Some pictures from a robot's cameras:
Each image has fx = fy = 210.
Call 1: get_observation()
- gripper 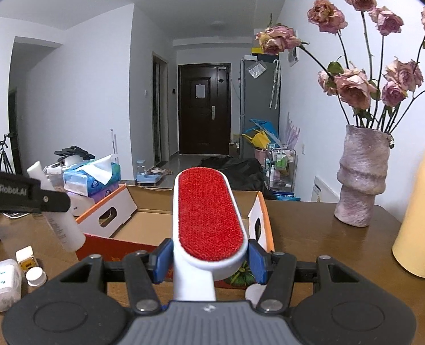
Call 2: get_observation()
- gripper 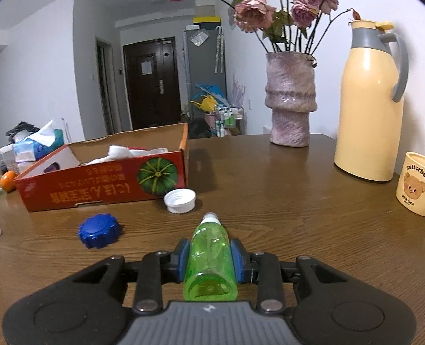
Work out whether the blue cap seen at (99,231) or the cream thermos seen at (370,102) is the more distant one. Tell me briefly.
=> The cream thermos is farther.
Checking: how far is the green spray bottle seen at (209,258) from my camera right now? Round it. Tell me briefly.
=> Roughly 0.1 m.
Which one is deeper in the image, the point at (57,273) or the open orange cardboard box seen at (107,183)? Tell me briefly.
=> Probably the open orange cardboard box seen at (107,183).
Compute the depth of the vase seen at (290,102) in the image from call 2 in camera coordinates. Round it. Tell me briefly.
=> It's roughly 0.5 m from the lens.
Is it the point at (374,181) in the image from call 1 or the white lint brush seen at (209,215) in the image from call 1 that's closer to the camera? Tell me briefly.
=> Pretty sure it's the white lint brush seen at (209,215) in the image from call 1.
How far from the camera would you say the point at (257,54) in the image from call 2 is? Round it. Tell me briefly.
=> 1.4 m from the camera.
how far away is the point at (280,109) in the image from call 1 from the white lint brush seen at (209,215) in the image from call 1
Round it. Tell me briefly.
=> Best guess: 2.9 m.
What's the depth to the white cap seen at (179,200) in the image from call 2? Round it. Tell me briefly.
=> Somewhere near 0.3 m.
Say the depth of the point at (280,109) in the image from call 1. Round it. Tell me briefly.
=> Roughly 2.7 m from the viewpoint.
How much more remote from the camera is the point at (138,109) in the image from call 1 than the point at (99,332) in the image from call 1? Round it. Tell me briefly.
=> The point at (138,109) in the image from call 1 is 2.8 m farther back.
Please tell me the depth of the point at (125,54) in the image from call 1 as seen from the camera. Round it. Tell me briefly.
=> I'd estimate 2.4 m.
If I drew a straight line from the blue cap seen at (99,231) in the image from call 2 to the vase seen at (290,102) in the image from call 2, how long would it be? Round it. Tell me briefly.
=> I'd say 0.5 m.
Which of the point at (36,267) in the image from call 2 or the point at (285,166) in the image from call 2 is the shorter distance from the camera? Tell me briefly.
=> the point at (36,267) in the image from call 2
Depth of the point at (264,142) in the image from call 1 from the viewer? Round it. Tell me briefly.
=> I'd estimate 2.6 m.
